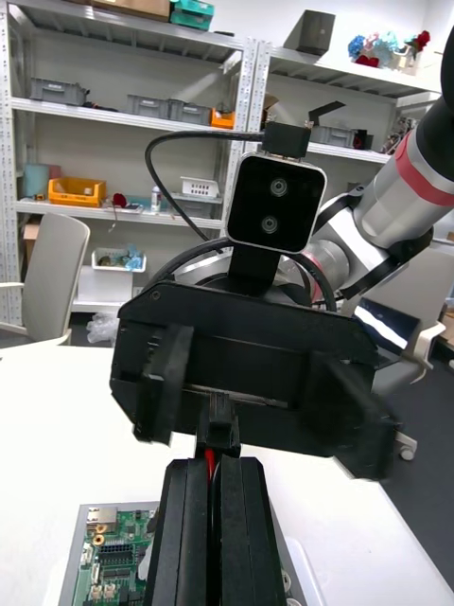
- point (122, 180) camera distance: 2.80 meters.
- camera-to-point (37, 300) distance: 1.21 meters.
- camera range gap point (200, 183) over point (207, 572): 2.57 meters.
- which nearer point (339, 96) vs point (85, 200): Point (85, 200).
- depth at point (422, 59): 2.52 meters.
